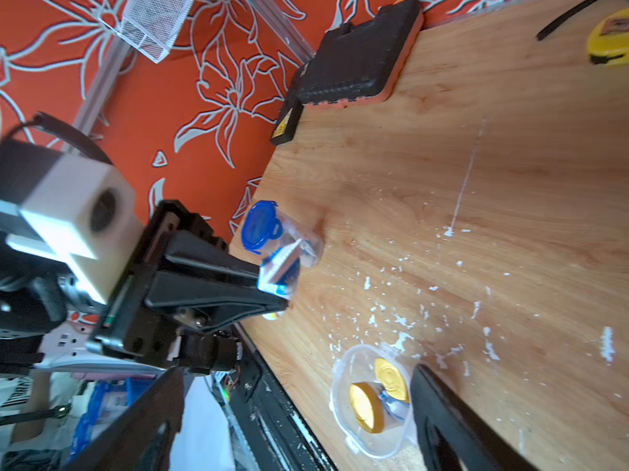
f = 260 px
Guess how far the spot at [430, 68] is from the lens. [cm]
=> 50.2 centimeters.
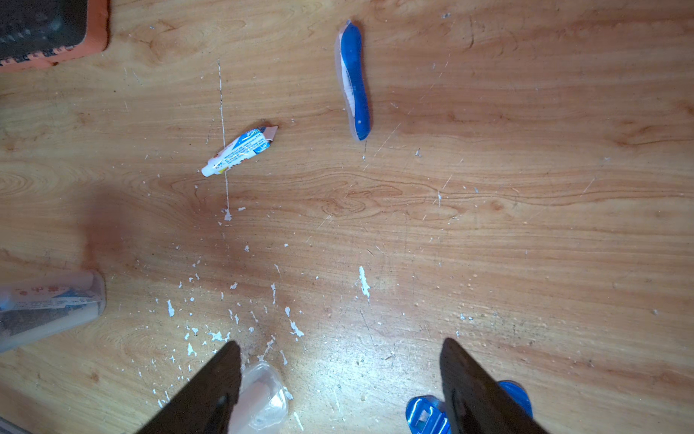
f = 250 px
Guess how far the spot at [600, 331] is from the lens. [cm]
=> 20.3 centimeters.
